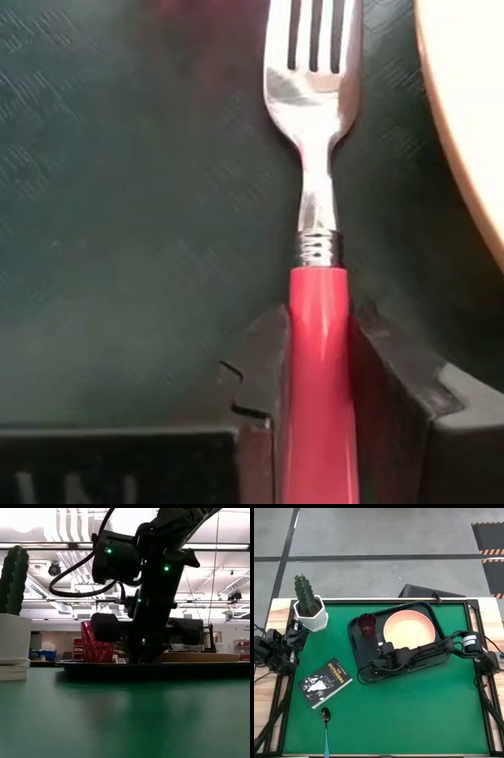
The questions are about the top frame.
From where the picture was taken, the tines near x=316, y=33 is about 13 centimetres away.
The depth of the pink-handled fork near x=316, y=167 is 12 centimetres.
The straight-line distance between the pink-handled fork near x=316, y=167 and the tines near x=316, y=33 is 4 centimetres.
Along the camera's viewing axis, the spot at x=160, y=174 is 13 centimetres out.
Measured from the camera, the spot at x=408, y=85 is 13 centimetres away.
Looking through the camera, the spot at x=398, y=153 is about 13 centimetres away.
